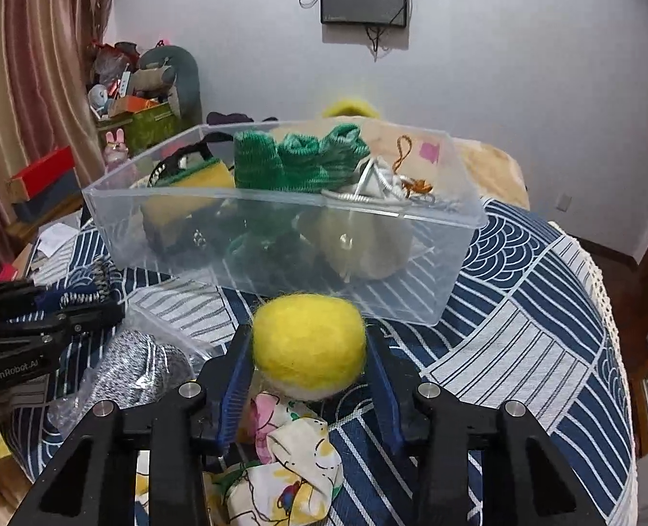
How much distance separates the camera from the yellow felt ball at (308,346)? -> It's 10.1 centimeters away.
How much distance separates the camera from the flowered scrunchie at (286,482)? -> It's 7.9 centimeters away.
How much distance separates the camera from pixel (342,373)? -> It's 10.4 centimeters away.
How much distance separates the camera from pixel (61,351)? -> It's 11.2 centimeters away.
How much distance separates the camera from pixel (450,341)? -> It's 14.8 centimeters away.
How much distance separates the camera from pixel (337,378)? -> It's 10.3 centimeters away.
